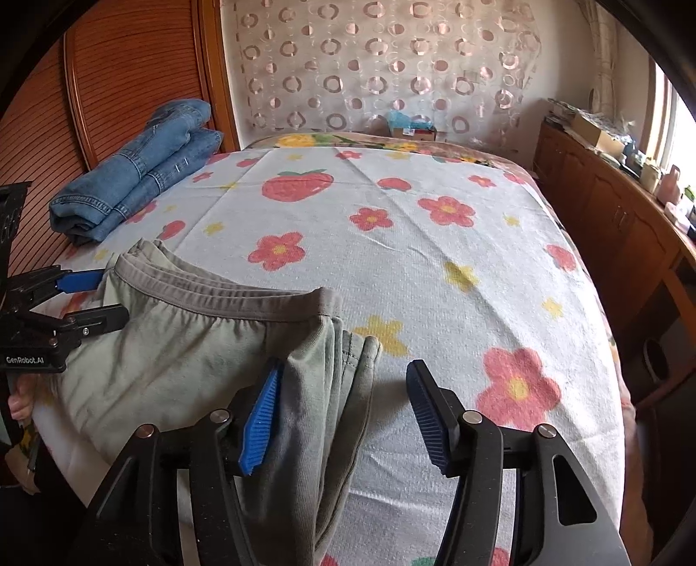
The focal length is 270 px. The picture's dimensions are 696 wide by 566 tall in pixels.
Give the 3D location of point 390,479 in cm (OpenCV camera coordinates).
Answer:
(1.9, 7.1, 9.7)

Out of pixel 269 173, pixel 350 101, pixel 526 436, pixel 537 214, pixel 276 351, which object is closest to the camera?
pixel 526 436

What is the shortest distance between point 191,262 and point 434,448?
0.670 ft

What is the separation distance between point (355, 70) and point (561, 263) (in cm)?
196.6

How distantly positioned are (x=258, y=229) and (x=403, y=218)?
11.7 centimetres

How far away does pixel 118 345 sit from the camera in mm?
133

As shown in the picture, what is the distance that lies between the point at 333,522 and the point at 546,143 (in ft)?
7.116

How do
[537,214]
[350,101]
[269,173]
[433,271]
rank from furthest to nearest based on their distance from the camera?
[350,101], [269,173], [537,214], [433,271]

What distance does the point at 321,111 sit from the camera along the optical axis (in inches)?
65.35

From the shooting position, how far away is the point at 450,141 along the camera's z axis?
5.256 feet

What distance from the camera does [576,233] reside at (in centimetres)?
110.7

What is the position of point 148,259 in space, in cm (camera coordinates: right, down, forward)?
(-15.4, -3.6, 17.6)

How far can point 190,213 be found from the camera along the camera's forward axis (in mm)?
251

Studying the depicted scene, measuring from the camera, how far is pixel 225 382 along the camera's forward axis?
0.399 feet

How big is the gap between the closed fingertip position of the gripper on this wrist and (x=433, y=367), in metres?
0.042

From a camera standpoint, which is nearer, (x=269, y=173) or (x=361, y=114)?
(x=269, y=173)

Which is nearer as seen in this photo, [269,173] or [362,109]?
[269,173]

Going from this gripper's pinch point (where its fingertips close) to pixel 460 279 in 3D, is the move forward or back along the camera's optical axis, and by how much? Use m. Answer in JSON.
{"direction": "forward", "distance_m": 0.038}

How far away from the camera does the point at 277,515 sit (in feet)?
0.262

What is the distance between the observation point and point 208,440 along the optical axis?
63 mm

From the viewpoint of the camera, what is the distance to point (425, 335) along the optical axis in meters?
0.142

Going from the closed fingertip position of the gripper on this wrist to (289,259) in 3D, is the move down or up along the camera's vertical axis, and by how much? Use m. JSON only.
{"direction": "up", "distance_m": 0.068}

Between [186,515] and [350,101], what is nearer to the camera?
[186,515]

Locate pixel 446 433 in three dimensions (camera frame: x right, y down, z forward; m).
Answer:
(0.029, 0.036, 0.070)

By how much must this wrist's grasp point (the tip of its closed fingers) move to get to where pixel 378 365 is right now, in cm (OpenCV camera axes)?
(1.5, -0.7, 0.3)

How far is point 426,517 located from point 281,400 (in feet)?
0.255
